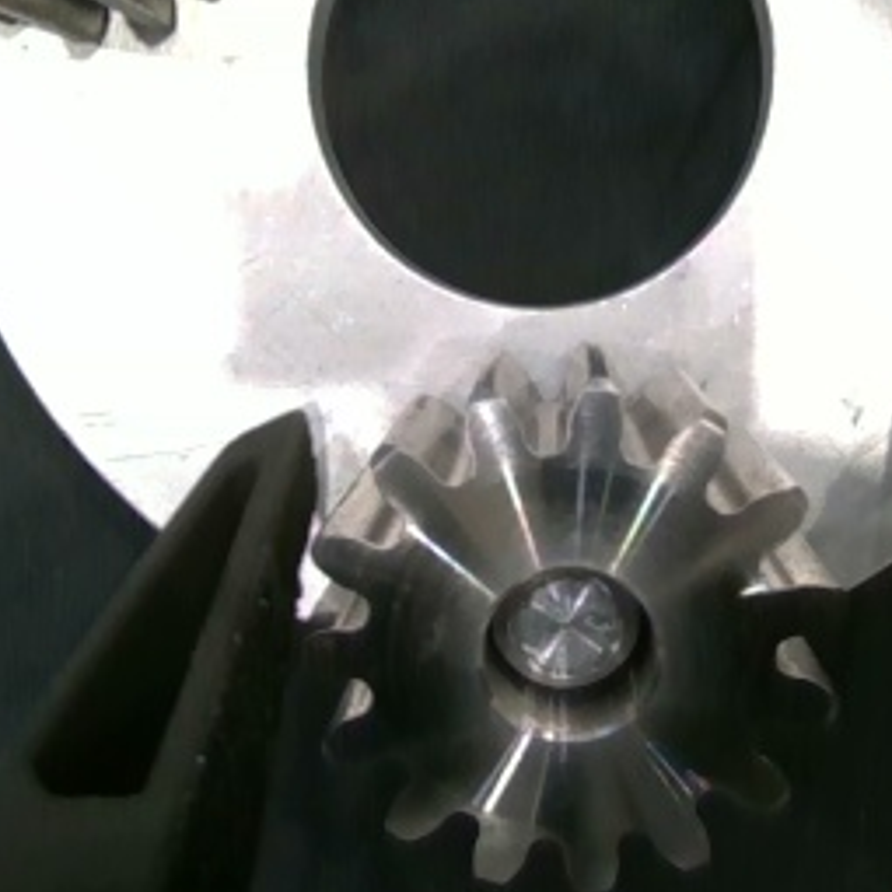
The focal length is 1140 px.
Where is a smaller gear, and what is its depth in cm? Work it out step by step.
Pixel: (578, 596)
Opposite edges: (322, 641), (835, 603)
Size in the image = sqrt((835 - 322)^2 + (641 - 603)^2) = 514 px
True size ≈ 4.8 cm
Depth = focal length * true size / size in the image = 1140 * 4.8 / 514 = 10.6 cm
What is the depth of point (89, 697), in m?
0.086
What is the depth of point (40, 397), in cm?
13.3
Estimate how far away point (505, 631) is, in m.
0.107
